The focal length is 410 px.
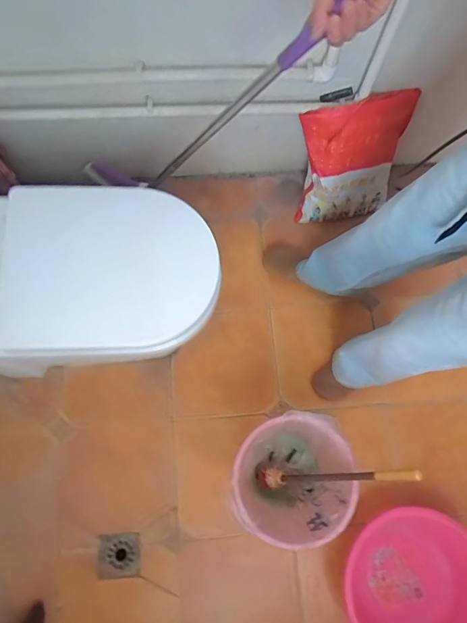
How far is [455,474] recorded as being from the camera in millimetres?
1071

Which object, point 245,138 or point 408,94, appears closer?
point 408,94

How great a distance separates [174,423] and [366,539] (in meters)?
0.553

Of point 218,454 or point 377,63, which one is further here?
point 218,454

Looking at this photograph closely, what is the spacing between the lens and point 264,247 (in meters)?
1.230

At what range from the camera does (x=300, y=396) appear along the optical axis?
1145 mm

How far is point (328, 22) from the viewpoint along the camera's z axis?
1.547ft

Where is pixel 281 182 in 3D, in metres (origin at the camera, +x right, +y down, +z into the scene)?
(0.155, -0.413, 1.304)

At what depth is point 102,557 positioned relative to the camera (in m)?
1.028

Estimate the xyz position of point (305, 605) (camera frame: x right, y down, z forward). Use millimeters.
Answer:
(181, 741, 1023)

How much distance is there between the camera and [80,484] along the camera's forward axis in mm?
1057

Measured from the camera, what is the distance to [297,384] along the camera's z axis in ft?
3.798

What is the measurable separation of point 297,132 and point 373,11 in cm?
75.7

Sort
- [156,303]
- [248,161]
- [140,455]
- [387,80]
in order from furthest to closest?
[248,161] → [140,455] → [387,80] → [156,303]

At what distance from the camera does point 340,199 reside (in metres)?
1.158

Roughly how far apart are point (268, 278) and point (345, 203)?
31.0 centimetres

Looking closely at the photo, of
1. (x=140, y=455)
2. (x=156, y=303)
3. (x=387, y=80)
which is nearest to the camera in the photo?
(x=156, y=303)

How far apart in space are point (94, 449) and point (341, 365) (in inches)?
26.99

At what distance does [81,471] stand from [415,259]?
37.46 inches

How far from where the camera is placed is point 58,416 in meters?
1.094

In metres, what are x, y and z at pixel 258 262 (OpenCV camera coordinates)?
(0.074, -0.146, 1.213)

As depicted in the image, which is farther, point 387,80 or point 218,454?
point 218,454

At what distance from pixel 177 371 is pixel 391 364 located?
58.8cm
